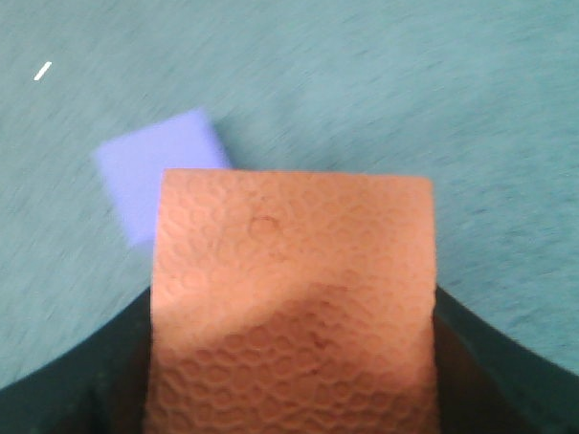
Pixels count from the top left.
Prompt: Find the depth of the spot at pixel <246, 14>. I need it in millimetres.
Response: 344 mm from the camera.

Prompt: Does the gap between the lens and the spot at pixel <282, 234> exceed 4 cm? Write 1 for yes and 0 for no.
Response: 1

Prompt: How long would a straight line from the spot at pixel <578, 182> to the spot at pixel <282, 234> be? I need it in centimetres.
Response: roughly 27.0 cm

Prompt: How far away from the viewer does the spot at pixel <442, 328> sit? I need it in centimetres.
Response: About 9.2 cm from the camera.

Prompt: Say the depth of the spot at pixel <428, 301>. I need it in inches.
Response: Roughly 3.8 in.

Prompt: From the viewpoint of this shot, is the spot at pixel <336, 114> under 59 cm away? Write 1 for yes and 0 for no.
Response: 1

